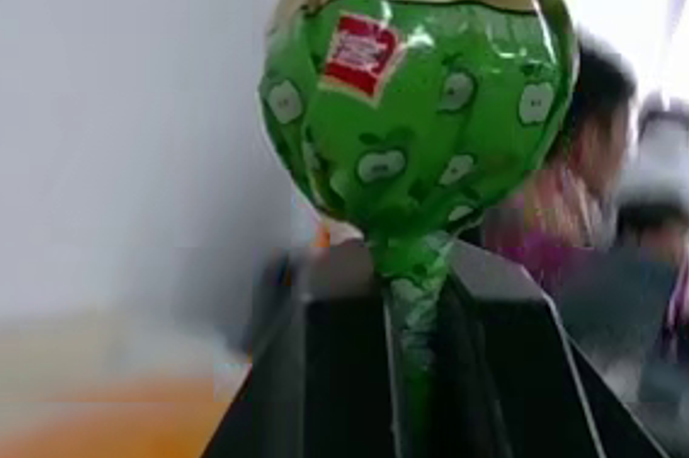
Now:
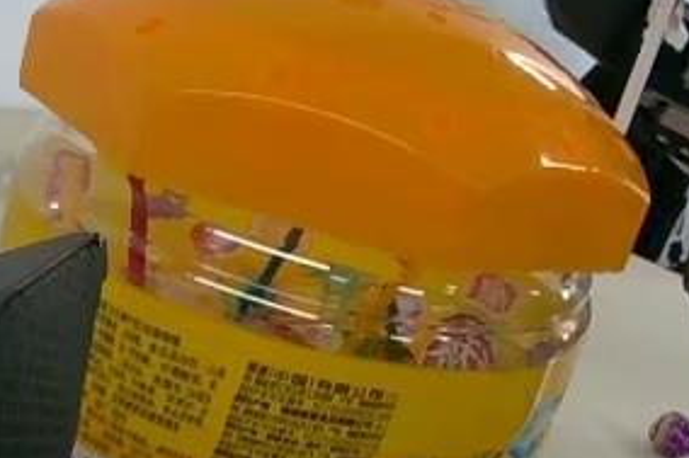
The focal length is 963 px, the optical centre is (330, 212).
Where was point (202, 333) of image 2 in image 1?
out of view
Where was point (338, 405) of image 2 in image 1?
out of view
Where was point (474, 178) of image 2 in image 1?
out of view
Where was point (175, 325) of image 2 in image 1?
out of view
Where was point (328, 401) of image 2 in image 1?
out of view
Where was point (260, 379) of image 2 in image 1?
out of view
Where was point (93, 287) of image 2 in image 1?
on the gripper
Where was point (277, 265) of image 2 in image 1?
out of view
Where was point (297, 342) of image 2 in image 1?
out of view
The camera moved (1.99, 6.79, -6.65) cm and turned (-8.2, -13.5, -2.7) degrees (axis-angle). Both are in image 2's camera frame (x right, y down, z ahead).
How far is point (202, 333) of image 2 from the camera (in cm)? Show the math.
In image 1: out of view, so can't triangulate
Depth ≈ 14.7 cm
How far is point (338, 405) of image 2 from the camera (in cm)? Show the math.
In image 1: out of view, so can't triangulate
Depth ≈ 15.0 cm
